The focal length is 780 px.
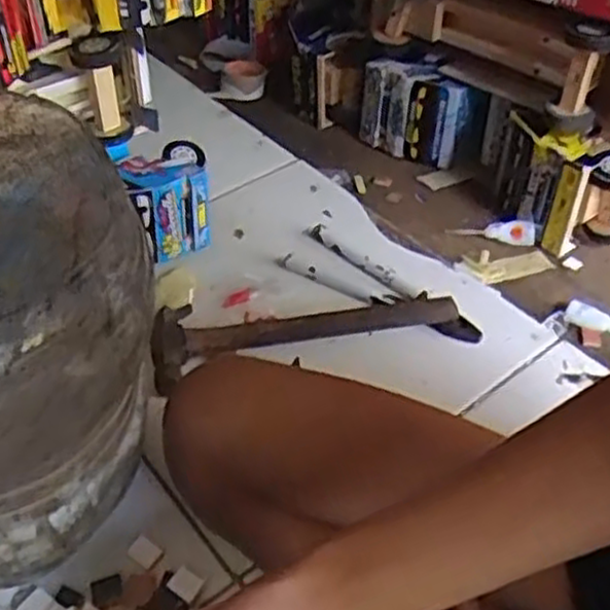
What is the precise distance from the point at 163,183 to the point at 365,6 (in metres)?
0.654

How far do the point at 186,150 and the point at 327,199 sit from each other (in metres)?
0.202

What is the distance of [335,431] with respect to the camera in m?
0.573

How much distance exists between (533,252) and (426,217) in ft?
0.489

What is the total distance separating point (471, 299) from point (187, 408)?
35.1 cm

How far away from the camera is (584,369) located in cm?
76.2

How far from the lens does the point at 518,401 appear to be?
0.752m

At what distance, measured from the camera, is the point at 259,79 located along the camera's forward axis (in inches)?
55.04

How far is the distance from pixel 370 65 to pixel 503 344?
58.5 centimetres

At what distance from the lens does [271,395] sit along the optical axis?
59.0 cm

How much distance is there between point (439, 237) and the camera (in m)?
1.073

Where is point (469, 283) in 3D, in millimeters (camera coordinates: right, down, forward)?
(169, -24, 830)

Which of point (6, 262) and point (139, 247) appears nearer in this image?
point (139, 247)

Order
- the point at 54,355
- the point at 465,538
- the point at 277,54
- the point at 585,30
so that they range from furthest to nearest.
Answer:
the point at 277,54 > the point at 585,30 > the point at 465,538 > the point at 54,355

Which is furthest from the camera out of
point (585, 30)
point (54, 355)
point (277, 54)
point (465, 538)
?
point (277, 54)

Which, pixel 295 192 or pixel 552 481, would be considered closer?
pixel 552 481

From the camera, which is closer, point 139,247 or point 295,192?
point 139,247

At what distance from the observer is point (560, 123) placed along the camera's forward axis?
101.6cm

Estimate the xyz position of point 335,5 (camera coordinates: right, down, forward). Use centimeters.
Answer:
(5.2, -50.1, 127.2)

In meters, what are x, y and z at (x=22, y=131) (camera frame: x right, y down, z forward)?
(-0.191, -0.117, 0.504)

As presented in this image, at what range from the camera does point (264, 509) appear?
554 millimetres

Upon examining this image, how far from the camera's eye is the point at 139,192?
764 millimetres

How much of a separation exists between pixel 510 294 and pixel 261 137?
0.381 m
